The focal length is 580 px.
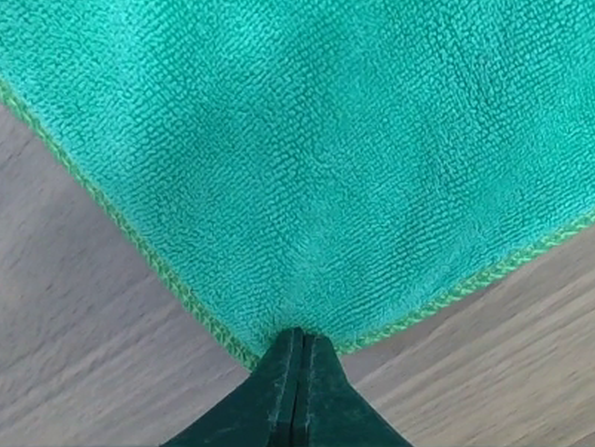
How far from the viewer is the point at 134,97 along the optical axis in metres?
0.121

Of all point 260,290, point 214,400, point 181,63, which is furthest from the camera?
point 214,400

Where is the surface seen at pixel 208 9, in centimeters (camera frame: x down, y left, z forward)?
(-4.0, 1.7, 11.3)

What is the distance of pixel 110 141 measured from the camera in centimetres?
12.6

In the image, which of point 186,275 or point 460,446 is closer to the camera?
point 186,275

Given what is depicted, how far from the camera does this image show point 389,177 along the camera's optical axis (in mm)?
125

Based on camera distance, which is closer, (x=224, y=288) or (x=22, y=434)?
(x=224, y=288)

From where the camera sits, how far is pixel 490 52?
0.376ft

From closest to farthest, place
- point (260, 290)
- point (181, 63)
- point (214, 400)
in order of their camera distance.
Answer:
1. point (181, 63)
2. point (260, 290)
3. point (214, 400)

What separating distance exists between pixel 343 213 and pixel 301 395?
1.79 inches

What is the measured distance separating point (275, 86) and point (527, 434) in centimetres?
12.0

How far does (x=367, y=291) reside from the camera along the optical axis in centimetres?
13.6

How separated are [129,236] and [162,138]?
0.083 feet

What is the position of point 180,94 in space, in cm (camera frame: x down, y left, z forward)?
(-2.5, 2.3, 12.0)

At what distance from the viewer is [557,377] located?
0.495ft

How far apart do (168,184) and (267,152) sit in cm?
2.3

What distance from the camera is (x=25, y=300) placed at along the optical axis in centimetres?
14.7

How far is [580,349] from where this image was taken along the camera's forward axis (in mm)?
147

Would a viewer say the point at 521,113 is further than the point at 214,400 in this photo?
No

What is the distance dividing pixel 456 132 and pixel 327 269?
0.041 metres

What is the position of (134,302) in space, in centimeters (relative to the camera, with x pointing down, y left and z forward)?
(2.0, 4.1, 14.6)

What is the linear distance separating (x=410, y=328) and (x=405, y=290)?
1.6 centimetres

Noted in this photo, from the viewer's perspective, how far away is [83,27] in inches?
4.61
